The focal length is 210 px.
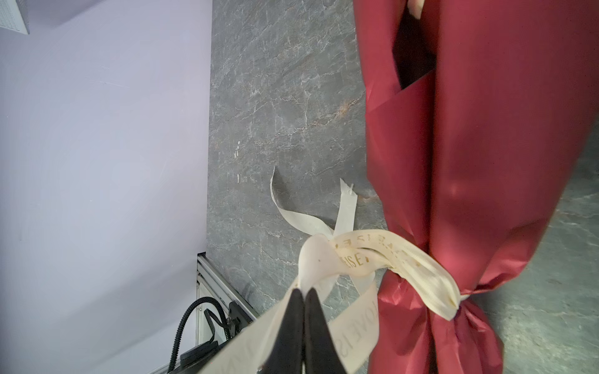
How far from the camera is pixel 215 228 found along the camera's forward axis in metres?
0.53

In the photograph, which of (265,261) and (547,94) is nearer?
(547,94)

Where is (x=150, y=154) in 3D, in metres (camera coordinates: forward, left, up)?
(0.511, 0.370, 0.059)

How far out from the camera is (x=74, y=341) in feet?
1.55

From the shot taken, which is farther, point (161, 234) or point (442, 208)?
point (161, 234)

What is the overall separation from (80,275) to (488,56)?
0.73 metres

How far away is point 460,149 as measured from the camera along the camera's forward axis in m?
0.11

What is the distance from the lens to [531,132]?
0.09 m

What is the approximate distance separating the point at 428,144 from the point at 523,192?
0.05 meters

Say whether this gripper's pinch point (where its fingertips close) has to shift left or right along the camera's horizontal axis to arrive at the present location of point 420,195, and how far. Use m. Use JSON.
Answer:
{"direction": "right", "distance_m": 0.075}

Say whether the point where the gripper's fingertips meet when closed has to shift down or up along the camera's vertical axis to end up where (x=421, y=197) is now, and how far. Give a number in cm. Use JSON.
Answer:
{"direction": "up", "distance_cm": 4.0}

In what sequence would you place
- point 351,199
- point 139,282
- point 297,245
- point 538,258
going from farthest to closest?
1. point 139,282
2. point 297,245
3. point 351,199
4. point 538,258

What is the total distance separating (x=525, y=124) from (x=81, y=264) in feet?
2.36

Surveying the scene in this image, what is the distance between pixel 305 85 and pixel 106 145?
1.527 feet

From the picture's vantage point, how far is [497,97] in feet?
0.32

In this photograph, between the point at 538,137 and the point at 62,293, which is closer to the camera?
the point at 538,137

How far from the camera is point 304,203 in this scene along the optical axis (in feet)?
0.99

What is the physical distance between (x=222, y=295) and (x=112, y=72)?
0.53 m

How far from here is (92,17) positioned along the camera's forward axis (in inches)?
16.51

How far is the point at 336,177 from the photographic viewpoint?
26.1 centimetres

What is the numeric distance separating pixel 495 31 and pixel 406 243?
11.2 centimetres

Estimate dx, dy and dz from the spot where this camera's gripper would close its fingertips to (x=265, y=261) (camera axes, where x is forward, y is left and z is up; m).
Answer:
(0.281, 0.066, -0.086)

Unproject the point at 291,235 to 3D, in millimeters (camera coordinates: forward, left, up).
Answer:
(324, 18, -80)

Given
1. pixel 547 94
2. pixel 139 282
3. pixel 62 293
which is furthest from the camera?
pixel 139 282

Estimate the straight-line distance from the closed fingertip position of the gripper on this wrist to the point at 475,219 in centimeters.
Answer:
10.0

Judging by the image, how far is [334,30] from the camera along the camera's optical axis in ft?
0.85

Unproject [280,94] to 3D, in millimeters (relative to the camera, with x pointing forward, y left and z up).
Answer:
(334, 35, 127)
